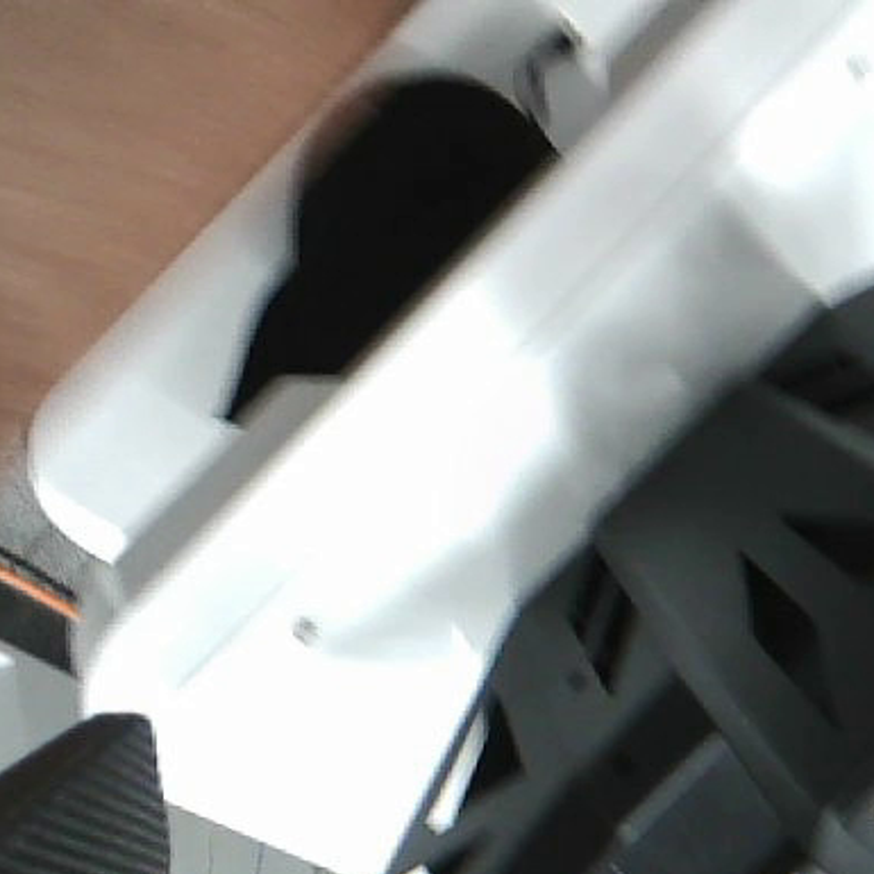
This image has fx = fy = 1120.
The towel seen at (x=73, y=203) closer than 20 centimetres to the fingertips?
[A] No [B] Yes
B

